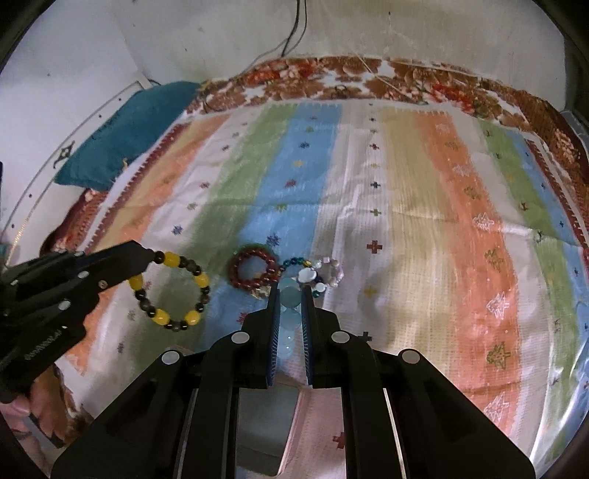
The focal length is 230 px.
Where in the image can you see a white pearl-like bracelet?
[328, 275]

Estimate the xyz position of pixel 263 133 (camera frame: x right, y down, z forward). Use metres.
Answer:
(-0.074, -0.258, 0.499)

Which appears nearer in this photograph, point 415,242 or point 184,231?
point 415,242

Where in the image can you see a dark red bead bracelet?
(252, 273)

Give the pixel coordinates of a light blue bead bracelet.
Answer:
[289, 313]

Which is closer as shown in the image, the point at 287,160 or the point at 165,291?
the point at 165,291

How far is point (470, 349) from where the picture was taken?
18.2 centimetres

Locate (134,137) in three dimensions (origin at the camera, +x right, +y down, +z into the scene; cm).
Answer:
(-56.4, -36.8, 59.5)

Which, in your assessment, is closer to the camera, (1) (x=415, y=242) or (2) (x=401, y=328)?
(2) (x=401, y=328)

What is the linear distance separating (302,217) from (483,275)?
0.918ft

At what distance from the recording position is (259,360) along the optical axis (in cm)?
7.1

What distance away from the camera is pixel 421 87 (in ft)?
1.664

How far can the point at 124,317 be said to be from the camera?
0.921 ft

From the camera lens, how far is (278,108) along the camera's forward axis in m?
0.576

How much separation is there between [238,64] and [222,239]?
2.823ft

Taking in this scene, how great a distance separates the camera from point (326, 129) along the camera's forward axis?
0.461 metres

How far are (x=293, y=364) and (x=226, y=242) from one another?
20.6cm

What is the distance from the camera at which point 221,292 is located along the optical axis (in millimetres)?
293

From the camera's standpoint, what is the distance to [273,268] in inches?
11.31

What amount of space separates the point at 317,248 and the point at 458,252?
19.9 centimetres
